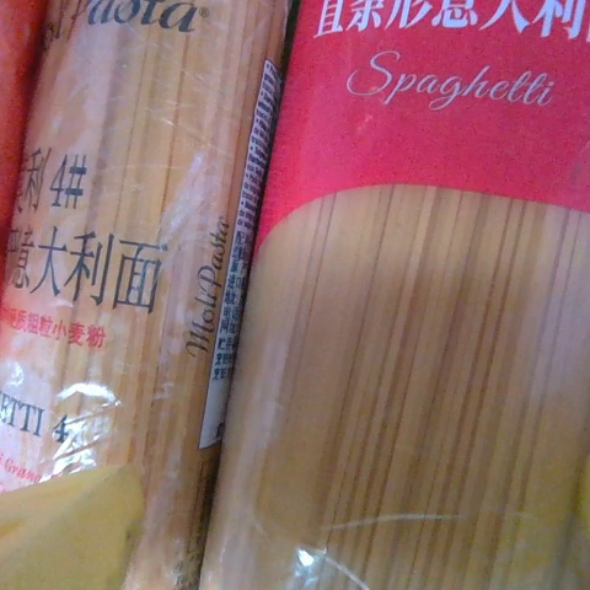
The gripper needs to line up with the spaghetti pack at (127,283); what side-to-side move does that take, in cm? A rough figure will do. 5 cm left
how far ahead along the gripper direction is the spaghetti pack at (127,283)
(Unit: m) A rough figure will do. around 0.02 m
